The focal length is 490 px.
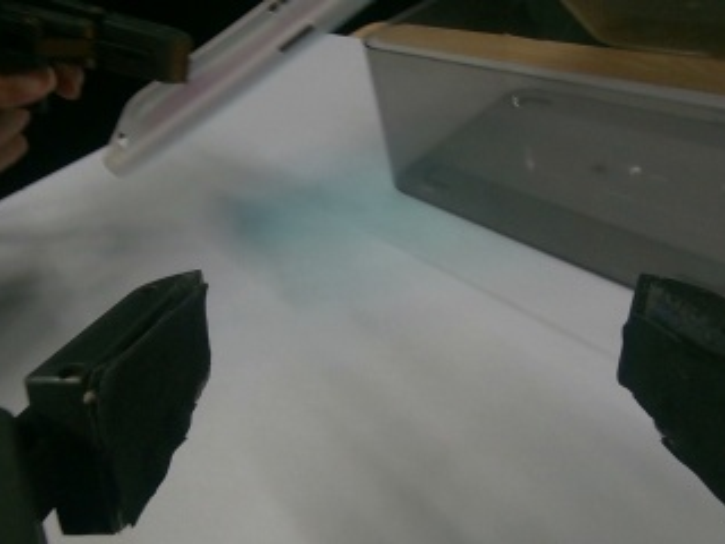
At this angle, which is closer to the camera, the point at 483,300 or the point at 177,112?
the point at 177,112

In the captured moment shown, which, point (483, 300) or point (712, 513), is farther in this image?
point (483, 300)

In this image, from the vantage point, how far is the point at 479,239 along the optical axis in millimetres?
285

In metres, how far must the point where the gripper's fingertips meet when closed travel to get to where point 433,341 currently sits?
0.134

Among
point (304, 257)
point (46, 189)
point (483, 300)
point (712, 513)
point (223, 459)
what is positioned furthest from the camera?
point (46, 189)

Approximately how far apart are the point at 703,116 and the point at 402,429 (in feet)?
0.544

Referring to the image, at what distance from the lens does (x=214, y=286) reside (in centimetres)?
30.6

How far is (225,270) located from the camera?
314 millimetres

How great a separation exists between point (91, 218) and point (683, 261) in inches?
15.96

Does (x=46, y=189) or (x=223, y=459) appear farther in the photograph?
(x=46, y=189)

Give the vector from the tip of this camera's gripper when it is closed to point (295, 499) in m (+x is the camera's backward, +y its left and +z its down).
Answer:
(-0.088, 0.036, 0.085)

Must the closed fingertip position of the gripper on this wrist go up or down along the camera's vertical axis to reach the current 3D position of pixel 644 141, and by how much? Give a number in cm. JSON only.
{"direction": "up", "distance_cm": 5.8}

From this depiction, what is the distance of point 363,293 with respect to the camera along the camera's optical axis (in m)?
0.275

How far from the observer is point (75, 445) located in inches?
2.46

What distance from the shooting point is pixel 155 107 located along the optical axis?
245 mm

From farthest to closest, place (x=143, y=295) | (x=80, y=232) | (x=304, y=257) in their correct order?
(x=80, y=232) > (x=304, y=257) > (x=143, y=295)

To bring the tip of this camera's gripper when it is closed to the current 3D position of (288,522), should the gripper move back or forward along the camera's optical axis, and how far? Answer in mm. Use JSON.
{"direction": "forward", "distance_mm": 82}

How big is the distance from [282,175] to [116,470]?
33.6 centimetres

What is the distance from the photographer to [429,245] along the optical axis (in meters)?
0.290

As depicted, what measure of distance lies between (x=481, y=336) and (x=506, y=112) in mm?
106

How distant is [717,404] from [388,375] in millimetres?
169

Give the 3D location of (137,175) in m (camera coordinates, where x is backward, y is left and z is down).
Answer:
(-0.435, 0.200, -0.086)

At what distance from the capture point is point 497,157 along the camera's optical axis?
24.9 centimetres

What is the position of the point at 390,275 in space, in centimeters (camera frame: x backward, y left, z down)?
(-28.0, -1.6, 0.2)

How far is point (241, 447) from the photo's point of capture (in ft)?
0.729

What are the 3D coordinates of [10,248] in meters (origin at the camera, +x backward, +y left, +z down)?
(-0.391, 0.282, -0.019)

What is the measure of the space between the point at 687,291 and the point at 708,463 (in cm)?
2.7
